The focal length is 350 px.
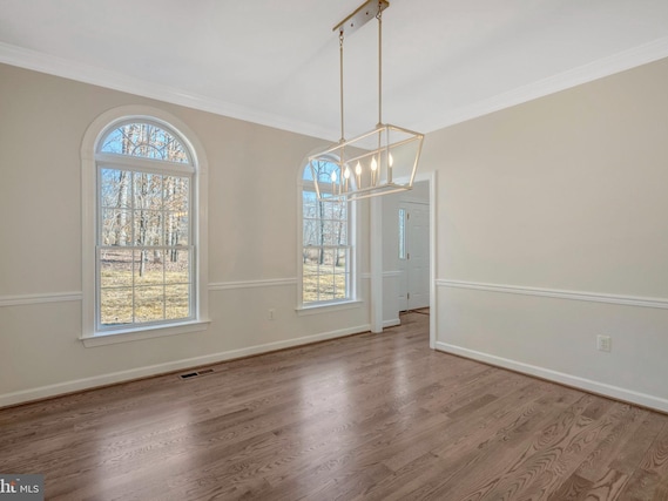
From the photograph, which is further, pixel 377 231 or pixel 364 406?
pixel 377 231

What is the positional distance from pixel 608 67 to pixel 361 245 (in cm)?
314

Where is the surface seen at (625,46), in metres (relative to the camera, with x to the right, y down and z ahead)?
(2.20, -1.54, 2.59)

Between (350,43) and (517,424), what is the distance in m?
3.02

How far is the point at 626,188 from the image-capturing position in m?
2.76

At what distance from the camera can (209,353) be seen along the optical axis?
3670 millimetres

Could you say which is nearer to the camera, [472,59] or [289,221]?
[472,59]

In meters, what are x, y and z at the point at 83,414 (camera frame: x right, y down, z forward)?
(-1.85, 1.22, 2.59)

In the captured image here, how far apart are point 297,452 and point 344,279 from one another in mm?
2933

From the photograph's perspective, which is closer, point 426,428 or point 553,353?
point 426,428

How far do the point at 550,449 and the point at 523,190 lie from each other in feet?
7.50

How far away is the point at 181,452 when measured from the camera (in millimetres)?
2128

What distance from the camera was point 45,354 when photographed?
9.37 ft

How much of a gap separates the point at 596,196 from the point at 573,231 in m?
0.34

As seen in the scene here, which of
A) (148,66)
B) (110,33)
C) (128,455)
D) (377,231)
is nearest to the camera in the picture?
(128,455)

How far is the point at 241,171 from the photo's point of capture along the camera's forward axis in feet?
12.6

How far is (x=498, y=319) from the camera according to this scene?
3.63 m

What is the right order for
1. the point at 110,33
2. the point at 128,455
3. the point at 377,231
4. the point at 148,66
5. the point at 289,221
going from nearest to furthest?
the point at 128,455 < the point at 110,33 < the point at 148,66 < the point at 289,221 < the point at 377,231

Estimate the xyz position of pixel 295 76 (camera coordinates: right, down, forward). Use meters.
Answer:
(-0.35, -1.55, 3.11)

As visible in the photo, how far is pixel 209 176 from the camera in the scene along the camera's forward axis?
142 inches

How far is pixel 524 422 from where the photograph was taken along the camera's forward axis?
2.46 meters

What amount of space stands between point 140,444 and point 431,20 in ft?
10.9

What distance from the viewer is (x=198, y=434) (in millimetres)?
2329
